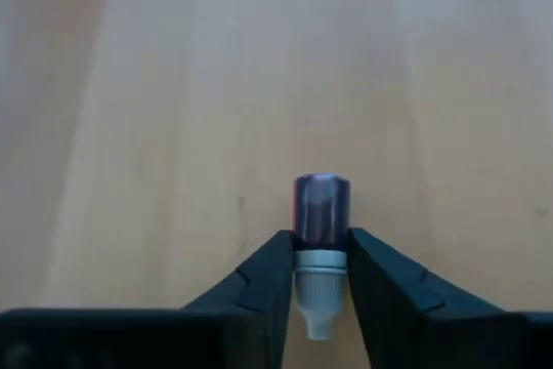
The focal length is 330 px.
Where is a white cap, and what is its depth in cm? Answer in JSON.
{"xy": [320, 262], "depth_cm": 9.6}
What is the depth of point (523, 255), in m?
0.106
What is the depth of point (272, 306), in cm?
6.2
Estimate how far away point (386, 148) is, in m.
0.124
